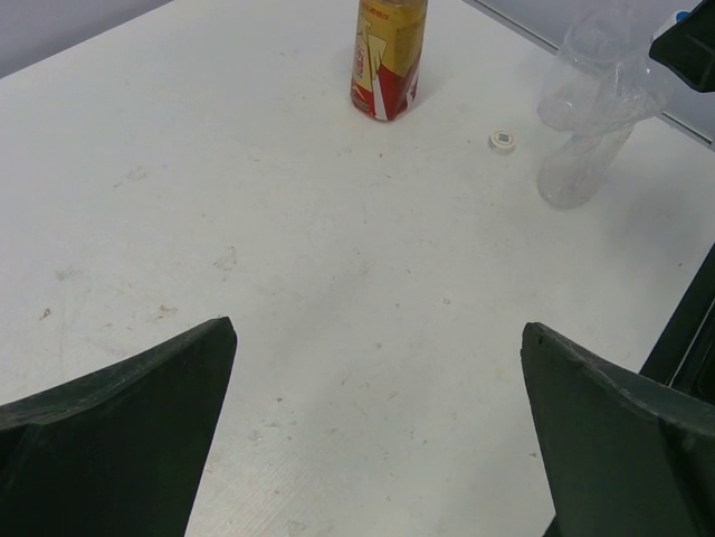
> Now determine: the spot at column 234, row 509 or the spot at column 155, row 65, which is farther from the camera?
The spot at column 155, row 65.
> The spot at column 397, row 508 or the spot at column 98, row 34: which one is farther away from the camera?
The spot at column 98, row 34.
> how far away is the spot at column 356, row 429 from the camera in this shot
389 millimeters.
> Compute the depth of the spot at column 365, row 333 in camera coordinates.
430 millimeters.
